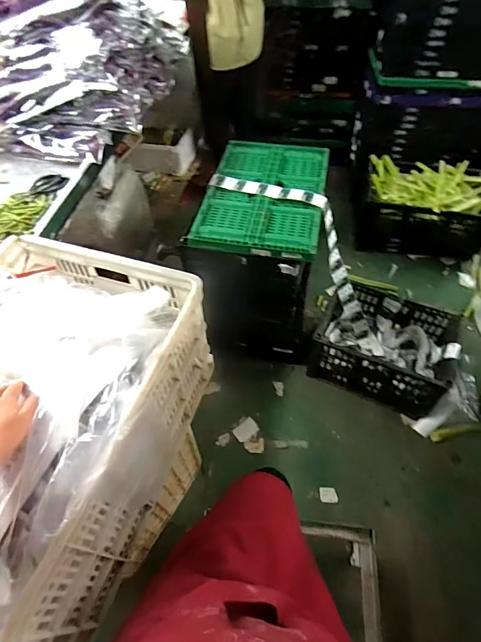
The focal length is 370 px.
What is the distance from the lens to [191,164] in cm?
206.7

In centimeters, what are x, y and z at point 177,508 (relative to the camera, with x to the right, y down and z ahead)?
(-22.1, 65.3, 129.9)

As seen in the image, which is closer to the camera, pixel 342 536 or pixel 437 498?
pixel 342 536

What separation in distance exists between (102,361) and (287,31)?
7.329ft

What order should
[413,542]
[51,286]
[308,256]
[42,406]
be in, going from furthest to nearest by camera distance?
1. [413,542]
2. [308,256]
3. [51,286]
4. [42,406]

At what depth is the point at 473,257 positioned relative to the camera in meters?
1.989

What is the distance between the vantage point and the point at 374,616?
102.6cm

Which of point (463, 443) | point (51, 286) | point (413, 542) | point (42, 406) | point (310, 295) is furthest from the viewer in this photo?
point (310, 295)

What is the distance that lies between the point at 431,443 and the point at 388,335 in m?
0.453

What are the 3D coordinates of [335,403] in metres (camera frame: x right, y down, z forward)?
(0.376, 0.323, 1.468)

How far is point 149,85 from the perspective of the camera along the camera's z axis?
124.7 cm

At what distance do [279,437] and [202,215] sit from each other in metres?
0.892

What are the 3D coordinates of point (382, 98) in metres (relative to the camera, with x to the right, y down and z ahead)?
(0.710, -1.107, 1.858)

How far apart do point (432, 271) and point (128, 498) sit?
1920mm

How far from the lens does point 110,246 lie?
1.518 metres

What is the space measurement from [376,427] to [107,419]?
3.996 feet

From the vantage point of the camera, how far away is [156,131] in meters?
1.998

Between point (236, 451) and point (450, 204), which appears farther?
point (450, 204)

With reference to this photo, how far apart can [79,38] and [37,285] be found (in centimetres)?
81.4

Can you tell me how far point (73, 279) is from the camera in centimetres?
76.6

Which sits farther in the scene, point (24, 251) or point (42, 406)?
point (24, 251)

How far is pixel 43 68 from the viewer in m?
1.094

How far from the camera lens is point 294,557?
629 mm
